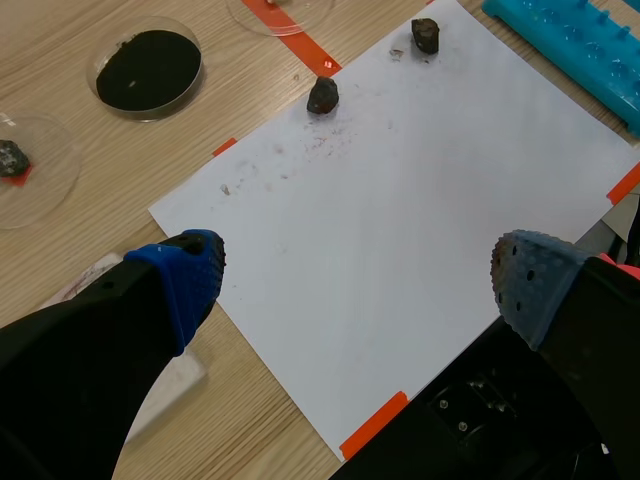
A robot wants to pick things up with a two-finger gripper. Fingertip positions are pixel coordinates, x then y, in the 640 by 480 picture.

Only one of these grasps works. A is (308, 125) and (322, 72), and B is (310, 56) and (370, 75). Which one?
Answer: A

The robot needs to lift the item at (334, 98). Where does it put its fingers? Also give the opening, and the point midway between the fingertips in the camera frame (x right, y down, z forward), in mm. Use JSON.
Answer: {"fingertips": [[300, 91], [349, 111]], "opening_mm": 40, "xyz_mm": [1, -108, 292]}

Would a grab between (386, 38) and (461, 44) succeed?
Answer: Yes

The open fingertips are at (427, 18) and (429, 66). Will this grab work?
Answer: Yes

